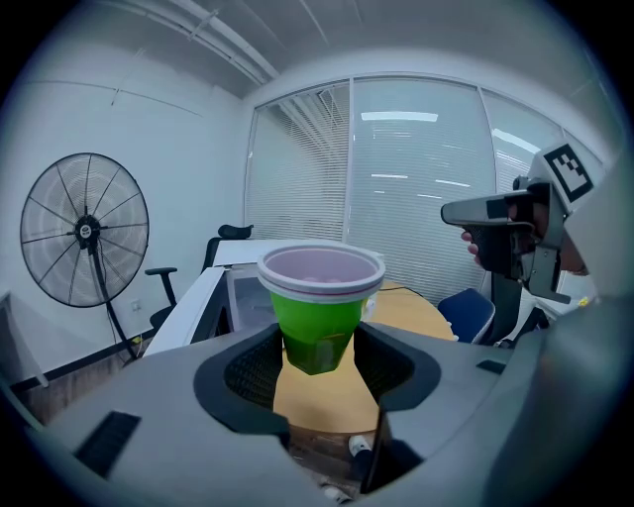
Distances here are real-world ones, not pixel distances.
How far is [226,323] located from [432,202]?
1.264 metres

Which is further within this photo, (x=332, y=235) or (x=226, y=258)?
(x=332, y=235)

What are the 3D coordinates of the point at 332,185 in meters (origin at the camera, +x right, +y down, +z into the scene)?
(0.117, -0.531, 1.159)

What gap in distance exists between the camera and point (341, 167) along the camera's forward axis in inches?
43.56

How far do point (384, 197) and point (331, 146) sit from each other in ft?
2.069

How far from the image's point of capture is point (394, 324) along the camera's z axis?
0.504m

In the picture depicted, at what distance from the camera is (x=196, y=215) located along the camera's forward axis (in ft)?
4.161

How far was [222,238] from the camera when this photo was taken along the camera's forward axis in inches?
52.39

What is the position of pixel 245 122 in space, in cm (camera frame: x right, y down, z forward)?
(-90.9, -160.4, 140.8)

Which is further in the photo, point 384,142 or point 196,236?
point 196,236

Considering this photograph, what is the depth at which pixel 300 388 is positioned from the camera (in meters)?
0.265

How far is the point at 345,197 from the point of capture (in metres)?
1.127

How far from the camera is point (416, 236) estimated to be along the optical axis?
96.1 cm

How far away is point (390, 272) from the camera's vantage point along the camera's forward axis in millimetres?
1069

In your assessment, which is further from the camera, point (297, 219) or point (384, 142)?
point (297, 219)

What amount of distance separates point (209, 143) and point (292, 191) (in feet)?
3.788

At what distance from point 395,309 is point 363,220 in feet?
2.306
